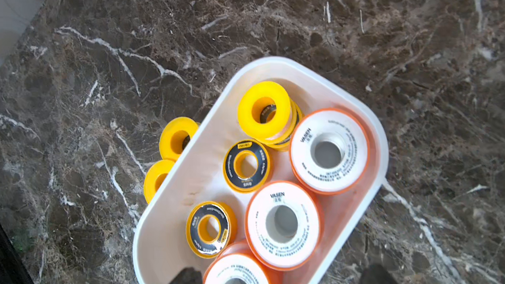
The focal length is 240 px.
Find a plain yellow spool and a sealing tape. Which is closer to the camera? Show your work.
Plain yellow spool: pixel (159, 170), depth: about 29.1 cm
Sealing tape: pixel (329, 145), depth: about 22.3 cm
Compare the depths: 22.3 < 29.1
Closer to the camera: sealing tape
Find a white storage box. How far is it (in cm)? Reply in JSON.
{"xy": [193, 184], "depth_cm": 27.4}
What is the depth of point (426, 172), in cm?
24.3
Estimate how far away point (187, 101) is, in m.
0.329
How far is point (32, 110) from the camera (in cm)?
40.6
